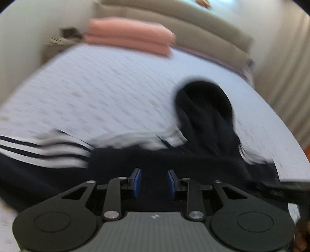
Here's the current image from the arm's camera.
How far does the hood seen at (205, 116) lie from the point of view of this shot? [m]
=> It's 0.404 m away.
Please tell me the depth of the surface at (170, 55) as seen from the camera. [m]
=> Approximately 0.974 m.
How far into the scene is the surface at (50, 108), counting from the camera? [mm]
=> It's 292 mm away.
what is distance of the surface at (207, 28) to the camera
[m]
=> The camera is 1.252 m from the surface at (207, 28).
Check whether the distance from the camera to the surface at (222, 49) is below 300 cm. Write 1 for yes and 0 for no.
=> 1
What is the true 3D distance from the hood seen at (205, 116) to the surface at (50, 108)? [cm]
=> It comes to 42.3 cm.
